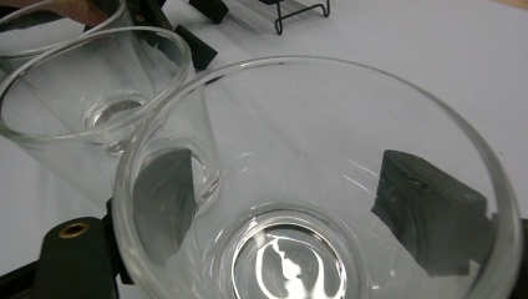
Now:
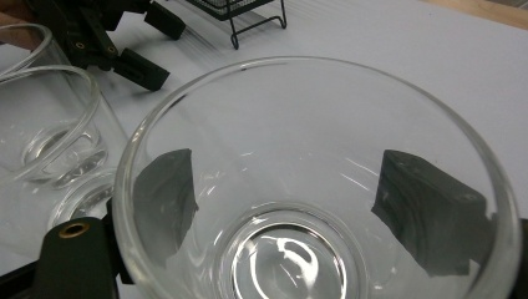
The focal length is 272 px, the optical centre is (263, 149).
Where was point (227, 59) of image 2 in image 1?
[270, 43]
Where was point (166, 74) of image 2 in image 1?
[213, 53]
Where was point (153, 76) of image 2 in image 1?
[202, 55]
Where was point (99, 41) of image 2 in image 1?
[154, 16]
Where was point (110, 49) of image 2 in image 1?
[165, 24]
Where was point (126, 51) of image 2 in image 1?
[179, 28]
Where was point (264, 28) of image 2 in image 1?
[306, 15]
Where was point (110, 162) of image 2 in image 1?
[163, 133]
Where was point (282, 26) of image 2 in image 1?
[324, 15]
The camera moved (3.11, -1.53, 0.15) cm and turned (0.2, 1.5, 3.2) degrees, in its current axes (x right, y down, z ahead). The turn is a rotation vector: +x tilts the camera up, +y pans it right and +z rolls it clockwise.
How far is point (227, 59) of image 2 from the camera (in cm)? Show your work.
Match in image 1: (270, 43)
Lens distortion: small
Corrected for the turn = (270, 43) rotated by (-0.2, -1.5, -3.2) degrees = (257, 44)
Disparity in x = 257 − 227 = 30 px
Pixels from centre = 257 − 263 = -6 px
Depth = (focal length × move right − pixels from centre × move ahead) ÷ disparity = (272 × 3.11 − (-6) × 0.15) ÷ 30 = (845.92 − (-0.9)) ÷ 30 = 846.82 ÷ 30 = 28.2 cm
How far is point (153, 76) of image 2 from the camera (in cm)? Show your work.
Match in image 1: (202, 55)
Lens distortion: small
Corrected for the turn = (202, 55) rotated by (-0.2, -1.5, -3.2) degrees = (189, 59)
Disparity in x = 189 − 153 = 36 px
Pixels from centre = 189 − 263 = -74 px
Depth = (focal length × move right − pixels from centre × move ahead) ÷ disparity = (272 × 3.11 − (-74) × 0.15) ÷ 36 = (845.92 − (-11.1)) ÷ 36 = 857.02 ÷ 36 = 23.8 cm
